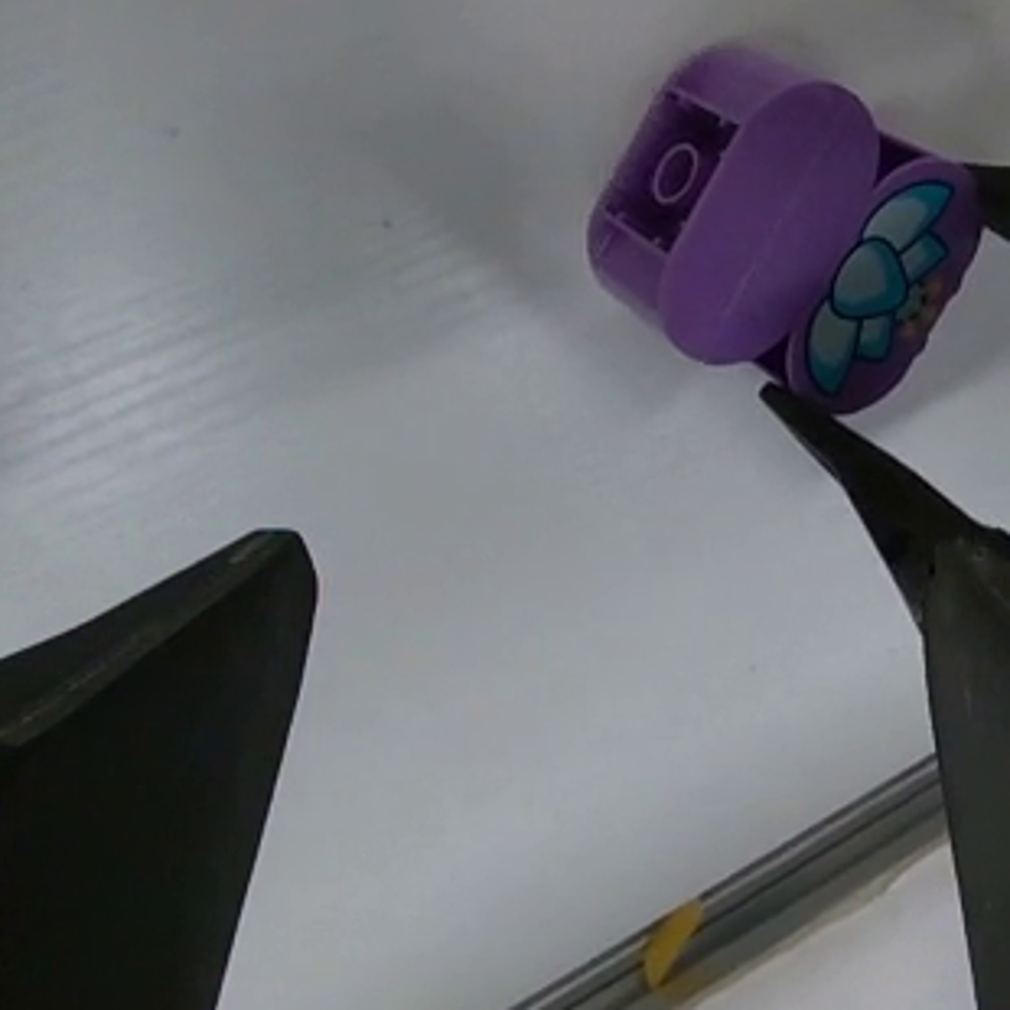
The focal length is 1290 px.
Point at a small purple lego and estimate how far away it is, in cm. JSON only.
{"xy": [786, 236], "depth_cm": 26.5}
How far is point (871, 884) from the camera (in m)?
0.458
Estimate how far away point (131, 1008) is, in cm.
10.2
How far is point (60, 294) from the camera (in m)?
0.231
